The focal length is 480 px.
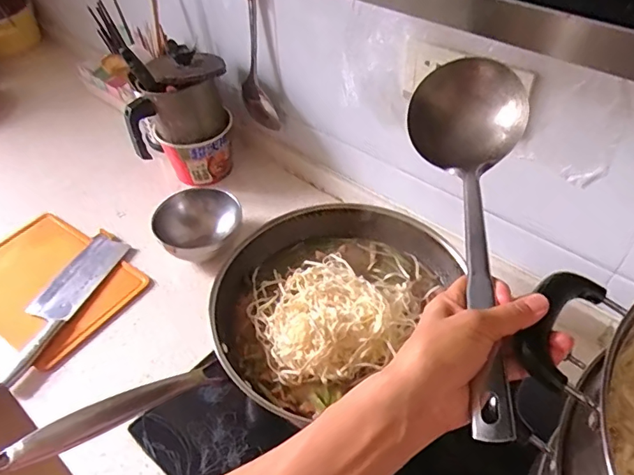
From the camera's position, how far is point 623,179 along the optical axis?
0.561 metres

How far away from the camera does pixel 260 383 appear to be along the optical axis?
53.8 centimetres

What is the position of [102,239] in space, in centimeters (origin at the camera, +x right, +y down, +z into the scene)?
(-37.4, 0.4, 84.3)

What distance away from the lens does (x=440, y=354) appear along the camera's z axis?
0.967 ft

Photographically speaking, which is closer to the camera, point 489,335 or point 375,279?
point 489,335

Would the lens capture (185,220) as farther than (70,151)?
No

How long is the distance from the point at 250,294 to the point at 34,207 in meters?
0.662

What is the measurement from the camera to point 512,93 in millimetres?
452

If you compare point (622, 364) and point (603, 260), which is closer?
point (622, 364)

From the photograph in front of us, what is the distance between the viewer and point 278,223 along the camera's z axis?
2.179 ft

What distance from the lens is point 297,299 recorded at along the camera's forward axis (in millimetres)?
599

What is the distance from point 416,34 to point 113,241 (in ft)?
1.948

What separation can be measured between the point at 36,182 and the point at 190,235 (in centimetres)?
43.6

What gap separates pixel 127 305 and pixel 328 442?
1.814 ft

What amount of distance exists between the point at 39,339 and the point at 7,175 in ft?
1.577

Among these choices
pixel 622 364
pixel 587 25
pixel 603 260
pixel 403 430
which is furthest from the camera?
pixel 603 260

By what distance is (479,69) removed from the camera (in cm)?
45.9

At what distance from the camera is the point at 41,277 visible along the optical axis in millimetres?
852

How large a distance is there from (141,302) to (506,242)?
0.556m

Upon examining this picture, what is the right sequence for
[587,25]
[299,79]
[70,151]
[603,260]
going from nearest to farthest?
[587,25] < [603,260] < [299,79] < [70,151]

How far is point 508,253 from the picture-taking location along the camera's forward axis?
0.682m

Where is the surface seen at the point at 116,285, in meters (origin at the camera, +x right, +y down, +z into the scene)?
(-0.324, 0.078, 0.783)

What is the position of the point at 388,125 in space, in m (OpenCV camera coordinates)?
(0.117, -0.184, 0.797)
